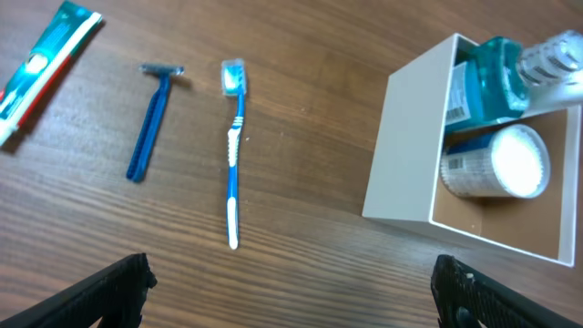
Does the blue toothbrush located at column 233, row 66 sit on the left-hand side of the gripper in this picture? Yes
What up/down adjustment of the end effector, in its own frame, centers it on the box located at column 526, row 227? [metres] Down 0.139 metres
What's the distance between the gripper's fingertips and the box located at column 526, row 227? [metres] About 0.362 metres
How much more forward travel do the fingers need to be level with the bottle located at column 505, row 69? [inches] About 7.4 inches
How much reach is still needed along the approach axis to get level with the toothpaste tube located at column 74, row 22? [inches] About 8.6 inches
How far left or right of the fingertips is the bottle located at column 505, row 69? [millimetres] Right 181 millimetres
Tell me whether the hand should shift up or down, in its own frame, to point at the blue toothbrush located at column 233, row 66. Up
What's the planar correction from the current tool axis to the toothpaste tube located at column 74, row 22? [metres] Left 0.193 metres and up 0.072 metres
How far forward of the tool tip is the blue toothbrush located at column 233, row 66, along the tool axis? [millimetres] About 240 millimetres
